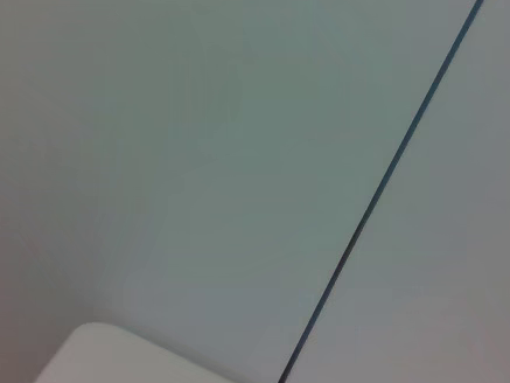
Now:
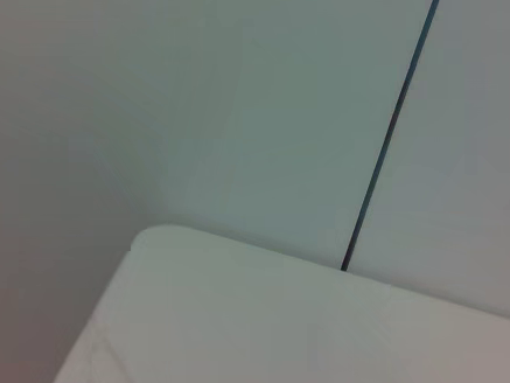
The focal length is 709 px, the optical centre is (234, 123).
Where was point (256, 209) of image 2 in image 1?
[197, 322]
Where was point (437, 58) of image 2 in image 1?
[393, 206]
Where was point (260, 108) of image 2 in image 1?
[220, 222]
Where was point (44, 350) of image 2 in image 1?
out of view
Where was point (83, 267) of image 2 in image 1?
[11, 354]
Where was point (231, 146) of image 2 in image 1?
[185, 255]
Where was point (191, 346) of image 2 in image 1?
out of view
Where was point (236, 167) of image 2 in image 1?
[185, 276]
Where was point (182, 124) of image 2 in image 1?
[142, 225]
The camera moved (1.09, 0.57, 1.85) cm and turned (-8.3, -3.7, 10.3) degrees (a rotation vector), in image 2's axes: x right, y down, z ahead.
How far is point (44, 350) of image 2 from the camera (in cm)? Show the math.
In image 1: out of view, so can't triangulate
Depth by eye ≈ 56.9 cm
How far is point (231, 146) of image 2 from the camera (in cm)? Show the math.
In image 1: (185, 255)
Lens distortion: small
Corrected for the turn = (185, 255) rotated by (8.3, 3.7, -10.3) degrees = (246, 154)
Parallax in x = 246 − 231 = 15 px
Pixels from centre = 246 − 234 = 12 px
Depth = (focal length × move right − pixels from centre × move ahead) ÷ parallax = (709 × 1.09 − 12 × 1.85) ÷ 15 = (772.81 − 22.2) ÷ 15 = 750.61 ÷ 15 = 50.0 cm
